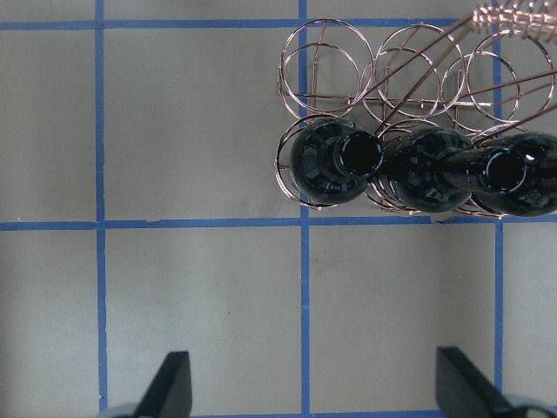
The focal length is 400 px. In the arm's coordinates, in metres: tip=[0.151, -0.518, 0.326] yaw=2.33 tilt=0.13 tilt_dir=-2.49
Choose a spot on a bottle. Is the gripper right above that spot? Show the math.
Bottle: at (433, 167)
Spot straight below the gripper: (287, 267)
Error right in the picture: about 0.109 m
Error up in the picture: about 0.094 m
Picture right, in the arm's axes = (cos(yaw), sin(yaw)) = (cos(2.33), sin(2.33)) = (-0.688, 0.725)
Picture up, in the arm's axes = (-sin(yaw), cos(yaw)) = (-0.725, -0.688)
Move = error right * picture right + error up * picture up = 0.109 * (-0.688, 0.725) + 0.094 * (-0.725, -0.688) = (-0.143, 0.014) m
New position = tip + move = (0.151, -0.518) + (-0.143, 0.014) = (0.008, -0.504) m
Distance to move = sqrt((-0.143)^2 + 0.014^2) = 0.144 m
Lined up (within 0.02 m)? 0.144 >= 0.02, so no
